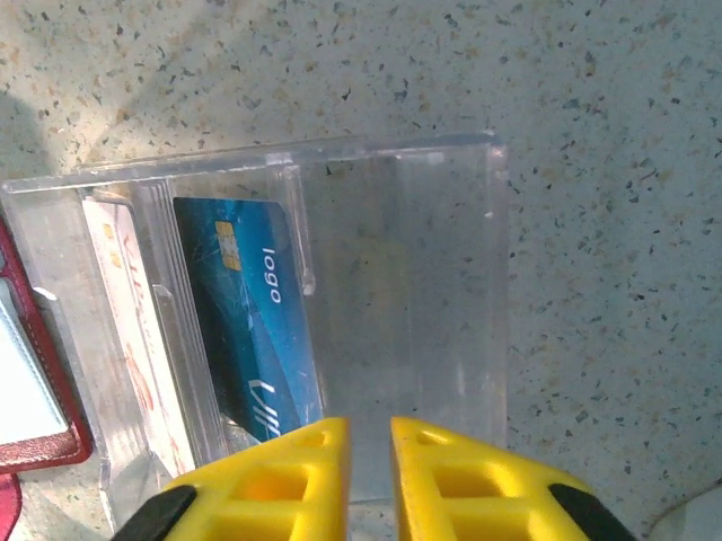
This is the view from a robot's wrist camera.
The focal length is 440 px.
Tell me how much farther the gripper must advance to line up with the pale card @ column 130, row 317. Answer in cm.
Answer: Still 2.8cm.
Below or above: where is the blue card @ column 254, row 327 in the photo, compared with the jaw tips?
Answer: In the photo, the blue card @ column 254, row 327 is above the jaw tips.
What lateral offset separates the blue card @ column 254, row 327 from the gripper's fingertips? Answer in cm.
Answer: Maybe 2.5cm to the left.
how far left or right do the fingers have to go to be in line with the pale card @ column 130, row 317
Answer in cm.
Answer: Best guess: 6.1cm to the left.
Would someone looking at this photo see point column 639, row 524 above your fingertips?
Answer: No.
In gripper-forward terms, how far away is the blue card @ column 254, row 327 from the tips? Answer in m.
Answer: Roughly 0.014m ahead of the tips.
